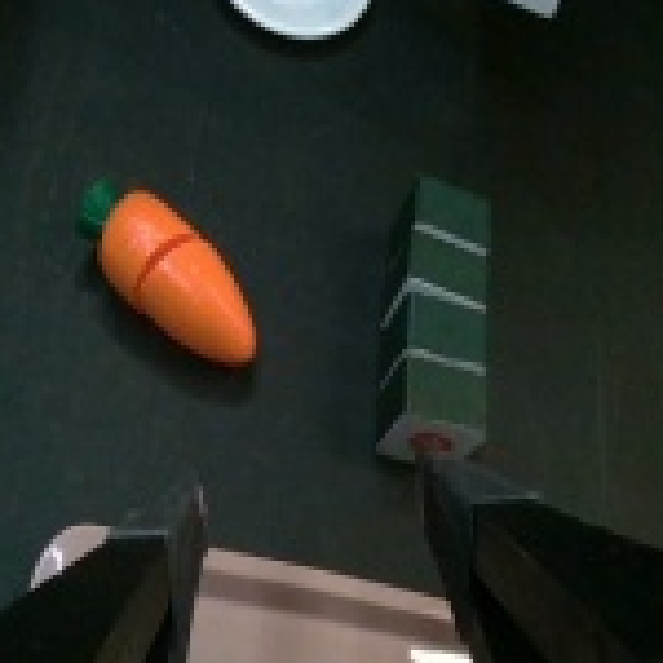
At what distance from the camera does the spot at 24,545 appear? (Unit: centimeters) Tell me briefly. Depth: 26.3 centimeters.
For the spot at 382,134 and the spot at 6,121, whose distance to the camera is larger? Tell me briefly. Probably the spot at 382,134.
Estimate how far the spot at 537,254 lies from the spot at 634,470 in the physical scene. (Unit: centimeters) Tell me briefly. Around 9.9 centimeters.
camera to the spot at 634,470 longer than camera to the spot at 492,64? No
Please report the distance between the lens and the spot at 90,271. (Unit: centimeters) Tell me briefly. Close to 30.7 centimeters.
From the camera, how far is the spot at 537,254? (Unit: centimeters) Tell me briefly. 38.5 centimeters, roughly.
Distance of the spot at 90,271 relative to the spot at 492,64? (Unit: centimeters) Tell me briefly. About 25.4 centimeters apart.
